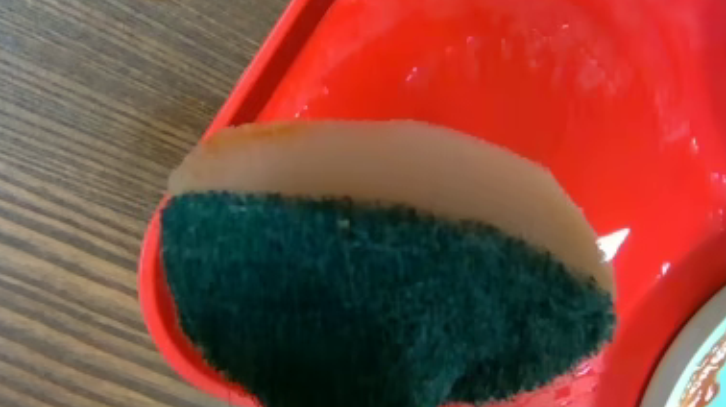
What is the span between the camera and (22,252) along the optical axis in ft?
0.616

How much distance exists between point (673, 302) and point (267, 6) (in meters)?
0.221

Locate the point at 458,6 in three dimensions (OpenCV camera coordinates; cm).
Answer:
(3.2, -6.7, 21.2)

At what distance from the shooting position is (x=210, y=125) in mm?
196

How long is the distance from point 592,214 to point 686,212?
5.0 centimetres

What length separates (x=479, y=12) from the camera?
0.215 meters

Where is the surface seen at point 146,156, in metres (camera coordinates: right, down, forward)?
(-0.067, -0.015, 0.192)

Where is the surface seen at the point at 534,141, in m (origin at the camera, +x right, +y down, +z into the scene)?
(0.065, -0.024, 0.236)

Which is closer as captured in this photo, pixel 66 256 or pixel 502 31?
pixel 66 256

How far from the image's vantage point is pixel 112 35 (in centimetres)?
18.0

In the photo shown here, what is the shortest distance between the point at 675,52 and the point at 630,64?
0.021 metres

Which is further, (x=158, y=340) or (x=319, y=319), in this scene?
(x=158, y=340)

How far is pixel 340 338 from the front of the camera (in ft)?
0.229

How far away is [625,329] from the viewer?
27.9 cm

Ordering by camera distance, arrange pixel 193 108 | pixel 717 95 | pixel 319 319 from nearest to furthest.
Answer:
pixel 319 319 < pixel 193 108 < pixel 717 95

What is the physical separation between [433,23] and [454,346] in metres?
0.158

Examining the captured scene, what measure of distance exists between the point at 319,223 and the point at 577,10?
0.193 metres

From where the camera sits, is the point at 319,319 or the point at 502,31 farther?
the point at 502,31

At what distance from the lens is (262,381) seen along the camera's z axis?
0.237 ft

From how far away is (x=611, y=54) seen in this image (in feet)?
0.778

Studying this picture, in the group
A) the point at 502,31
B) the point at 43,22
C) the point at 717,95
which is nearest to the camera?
the point at 43,22

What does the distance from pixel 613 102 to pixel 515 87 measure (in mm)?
45

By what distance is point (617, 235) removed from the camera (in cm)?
26.3
